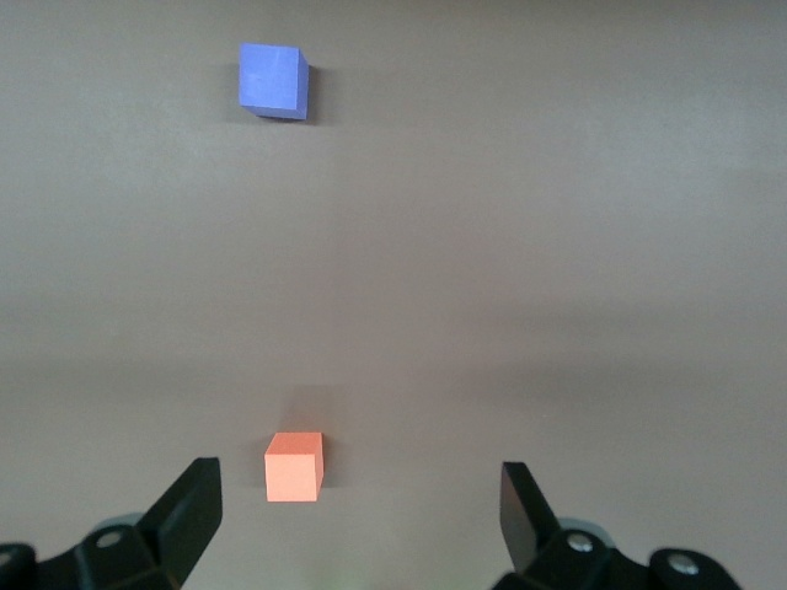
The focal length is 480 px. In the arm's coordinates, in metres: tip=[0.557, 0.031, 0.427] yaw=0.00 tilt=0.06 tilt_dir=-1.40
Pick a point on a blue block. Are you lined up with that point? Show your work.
Blue block: pixel (274, 73)
Going straight down, the gripper lands at: (381, 286)
Gap right in the picture ≈ -0.103 m
Gap up in the picture ≈ 0.231 m
Picture right, in the arm's axes = (cos(yaw), sin(yaw)) = (cos(0.00), sin(0.00)) = (1.000, 0.000)
Picture up, in the arm's axes = (-sin(yaw), cos(yaw)) = (0.000, 1.000)
Move = gap right · picture right + gap up · picture up = -0.103 · (1.000, 0.000) + 0.231 · (0.000, 1.000) = (-0.103, 0.231) m
Target = tip + move = (0.557, 0.031) + (-0.103, 0.231) = (0.454, 0.262) m
Length of the move = √((-0.103)² + 0.231²) = 0.253 m
Lined up (within 0.02 m)? 0.253 ≥ 0.02, so no
